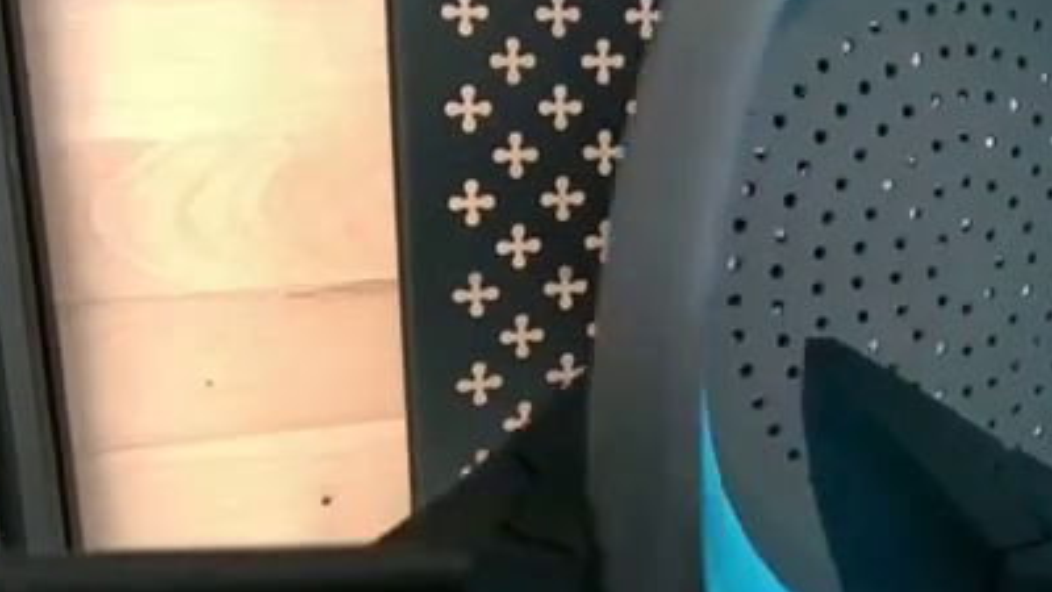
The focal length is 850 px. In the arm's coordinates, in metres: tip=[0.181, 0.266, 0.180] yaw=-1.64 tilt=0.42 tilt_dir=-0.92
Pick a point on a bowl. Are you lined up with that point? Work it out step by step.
Bowl: pixel (953, 211)
Spot straight below the gripper: (614, 304)
Error right in the picture ≈ 0.067 m
Error up in the picture ≈ 0.017 m
Picture right, in the arm's axes = (cos(yaw), sin(yaw)) = (cos(-1.64), sin(-1.64)) = (-0.069, -0.998)
Picture up, in the arm's axes = (-sin(yaw), cos(yaw)) = (0.998, -0.069)
Move = error right × picture right + error up × picture up = 0.067 × (-0.069, -0.998) + 0.017 × (0.998, -0.069) = (0.012, -0.068) m
Goal = tip + move = (0.181, 0.266) + (0.012, -0.068) = (0.193, 0.198) m
Length of the move = √(0.012² + (-0.068)²) = 0.069 m
Lined up (within 0.02 m)? 0.069 ≥ 0.02, so no
